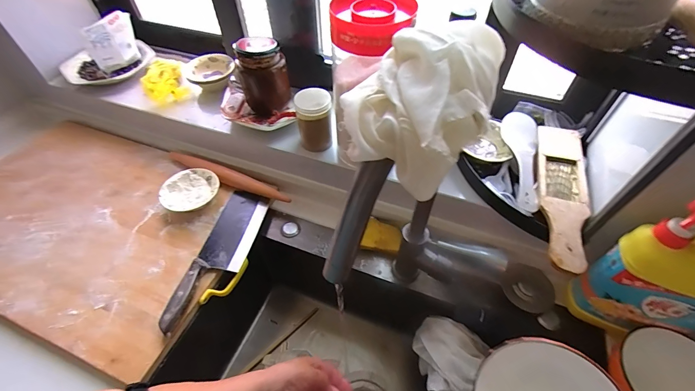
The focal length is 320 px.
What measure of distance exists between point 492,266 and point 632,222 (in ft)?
0.664

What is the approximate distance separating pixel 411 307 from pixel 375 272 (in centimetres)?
17.8

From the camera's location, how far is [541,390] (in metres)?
0.351

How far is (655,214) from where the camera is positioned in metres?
0.422

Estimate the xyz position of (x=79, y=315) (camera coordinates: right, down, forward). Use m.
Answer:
(-0.434, 0.194, 0.519)

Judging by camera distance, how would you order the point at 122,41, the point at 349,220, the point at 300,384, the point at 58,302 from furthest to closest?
the point at 122,41 > the point at 58,302 > the point at 300,384 > the point at 349,220

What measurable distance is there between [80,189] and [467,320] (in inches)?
32.53

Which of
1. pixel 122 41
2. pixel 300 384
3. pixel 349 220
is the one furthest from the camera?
pixel 122 41

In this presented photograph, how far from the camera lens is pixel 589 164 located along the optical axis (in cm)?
54.5

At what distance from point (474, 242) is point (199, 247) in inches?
19.85

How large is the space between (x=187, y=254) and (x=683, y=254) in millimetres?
713

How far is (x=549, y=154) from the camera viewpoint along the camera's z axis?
0.550 meters

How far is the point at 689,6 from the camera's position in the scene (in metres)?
0.316

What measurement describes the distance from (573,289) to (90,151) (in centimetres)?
107.5

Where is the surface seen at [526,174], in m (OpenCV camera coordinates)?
(0.290, -0.034, 0.519)

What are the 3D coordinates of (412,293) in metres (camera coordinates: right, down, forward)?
(0.145, 0.218, 0.714)

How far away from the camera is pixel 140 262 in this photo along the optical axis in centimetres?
57.5

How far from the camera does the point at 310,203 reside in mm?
700

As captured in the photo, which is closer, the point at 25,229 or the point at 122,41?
the point at 25,229

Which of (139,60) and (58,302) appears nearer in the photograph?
(58,302)

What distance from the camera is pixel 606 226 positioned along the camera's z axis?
1.438 feet

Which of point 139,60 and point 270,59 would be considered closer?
point 270,59

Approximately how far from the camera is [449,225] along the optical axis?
23.15 inches
